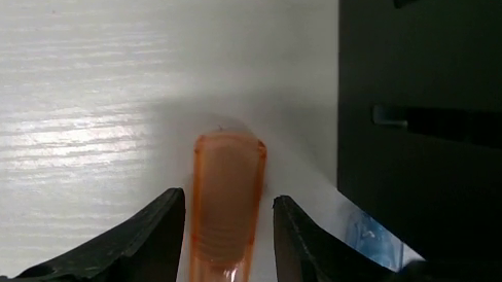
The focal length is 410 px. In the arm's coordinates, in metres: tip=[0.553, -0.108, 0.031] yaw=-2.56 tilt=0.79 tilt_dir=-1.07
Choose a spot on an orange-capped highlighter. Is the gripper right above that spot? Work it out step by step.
Orange-capped highlighter: pixel (229, 159)
Going straight down, the gripper lands at: (225, 198)
Error right in the image ~ 0.002 m
Error up in the image ~ 0.016 m
Image right, in the arm's axes = (cos(yaw), sin(yaw)) = (cos(-2.56), sin(-2.56)) = (-0.836, -0.549)
Image up, in the arm's axes = (-sin(yaw), cos(yaw)) = (0.549, -0.836)
Move = error right * image right + error up * image up = 0.002 * (-0.836, -0.549) + 0.016 * (0.549, -0.836) = (0.007, -0.014) m
Target = tip + move = (0.553, -0.108) + (0.007, -0.014) = (0.560, -0.122) m
Distance to move = sqrt(0.007**2 + (-0.014)**2) = 0.016 m
Lined up (within 0.02 m)? 0.016 < 0.02, so yes
